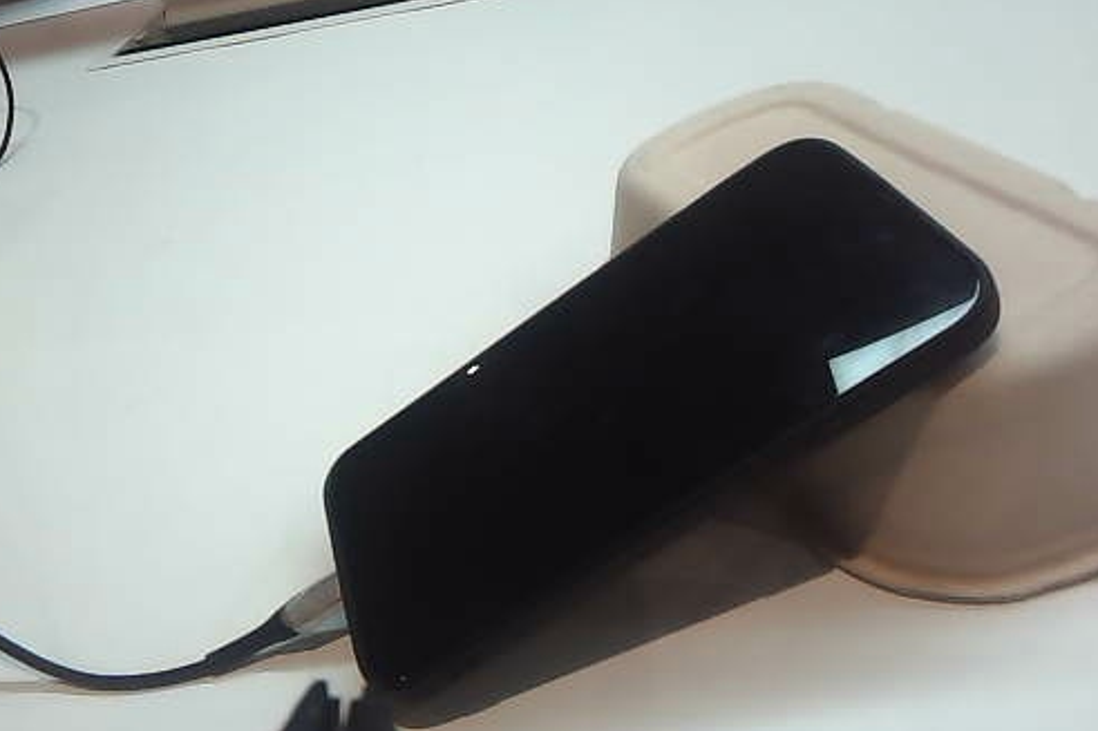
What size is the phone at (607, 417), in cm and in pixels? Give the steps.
Physical size ~ 16.2 cm
Opposite edges: (341, 587), (926, 215)
Size in pixels = sqrt((926 - 341)**2 + (587 - 215)**2) = 693 px
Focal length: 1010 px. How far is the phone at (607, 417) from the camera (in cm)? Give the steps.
Distance from the camera = focal length * physical size / size in pixels = 1010 * 16.2 / 693 = 23.6 cm
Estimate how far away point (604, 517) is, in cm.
22.4
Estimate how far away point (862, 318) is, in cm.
21.9
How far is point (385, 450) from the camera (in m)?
0.275
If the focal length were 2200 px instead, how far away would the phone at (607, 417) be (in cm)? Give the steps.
Distance from the camera = focal length * physical size / size in pixels = 2200 * 16.2 / 693 = 51.4 cm
